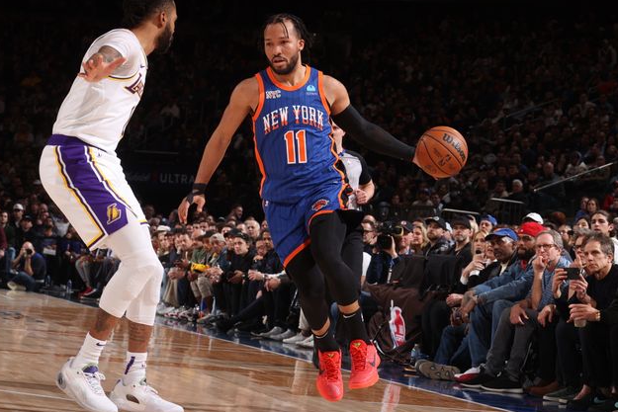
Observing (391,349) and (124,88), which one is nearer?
(124,88)

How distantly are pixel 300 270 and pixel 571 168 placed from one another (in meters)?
11.1

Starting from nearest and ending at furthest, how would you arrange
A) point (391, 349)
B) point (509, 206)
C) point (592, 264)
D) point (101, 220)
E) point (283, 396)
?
point (101, 220) → point (283, 396) → point (592, 264) → point (391, 349) → point (509, 206)

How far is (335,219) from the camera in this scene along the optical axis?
16.2 ft

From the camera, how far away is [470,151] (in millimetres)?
18532

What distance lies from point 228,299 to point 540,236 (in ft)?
17.3

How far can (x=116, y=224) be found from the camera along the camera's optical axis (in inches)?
173

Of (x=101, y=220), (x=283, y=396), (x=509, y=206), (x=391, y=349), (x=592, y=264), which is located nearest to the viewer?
(x=101, y=220)

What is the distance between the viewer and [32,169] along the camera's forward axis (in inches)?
863

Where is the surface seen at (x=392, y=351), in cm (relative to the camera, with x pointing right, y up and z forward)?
(78, -136, 872)

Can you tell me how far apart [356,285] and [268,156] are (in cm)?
85

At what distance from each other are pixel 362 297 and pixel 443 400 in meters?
3.23

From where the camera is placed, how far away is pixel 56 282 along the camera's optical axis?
17.3m

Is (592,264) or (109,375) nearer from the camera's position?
(109,375)

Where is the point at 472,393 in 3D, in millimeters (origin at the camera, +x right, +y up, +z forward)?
(1192, -1372, 6829)

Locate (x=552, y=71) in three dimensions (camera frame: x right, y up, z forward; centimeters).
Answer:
(528, 292, 2017)

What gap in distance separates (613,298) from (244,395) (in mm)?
2890

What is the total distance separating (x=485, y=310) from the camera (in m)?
7.63

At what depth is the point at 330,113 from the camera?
522 cm

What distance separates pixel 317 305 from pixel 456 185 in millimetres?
11709

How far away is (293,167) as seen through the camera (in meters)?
5.01

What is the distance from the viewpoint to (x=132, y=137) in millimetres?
23345
